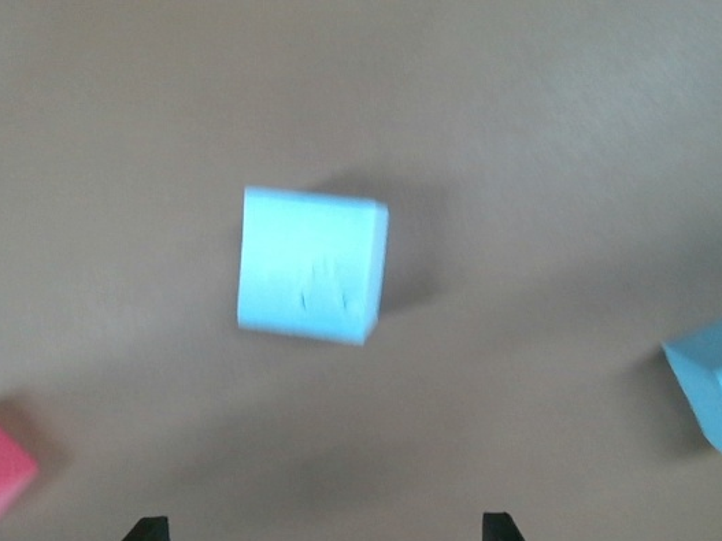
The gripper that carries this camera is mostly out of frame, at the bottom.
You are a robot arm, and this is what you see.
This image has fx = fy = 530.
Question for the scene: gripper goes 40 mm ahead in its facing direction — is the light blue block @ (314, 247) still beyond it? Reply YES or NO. YES
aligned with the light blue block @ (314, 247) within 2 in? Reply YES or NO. NO
